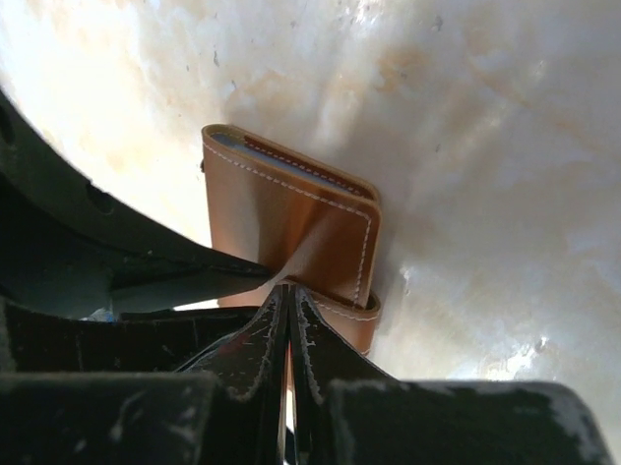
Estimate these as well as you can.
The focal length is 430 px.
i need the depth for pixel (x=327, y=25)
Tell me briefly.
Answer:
Seen from the camera, pixel (x=327, y=25) lies at a depth of 11.9 cm.
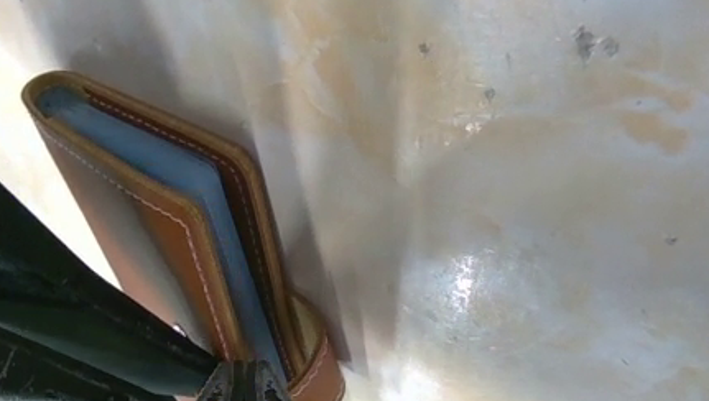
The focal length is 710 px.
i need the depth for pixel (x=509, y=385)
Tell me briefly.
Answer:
Seen from the camera, pixel (x=509, y=385) lies at a depth of 13.2 cm.
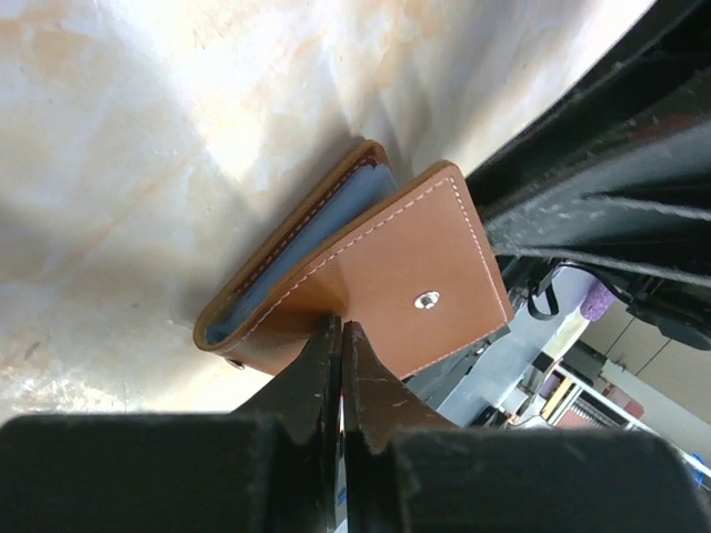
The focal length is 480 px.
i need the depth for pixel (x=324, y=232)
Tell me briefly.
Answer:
Seen from the camera, pixel (x=324, y=232) lies at a depth of 13.2 cm.
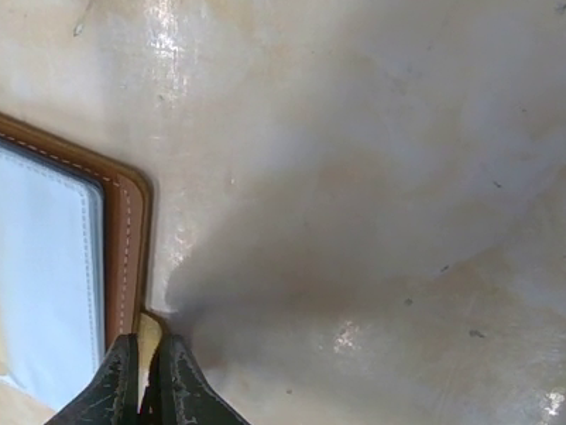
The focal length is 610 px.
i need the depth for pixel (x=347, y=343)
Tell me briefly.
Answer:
Seen from the camera, pixel (x=347, y=343) lies at a depth of 12.9 cm.
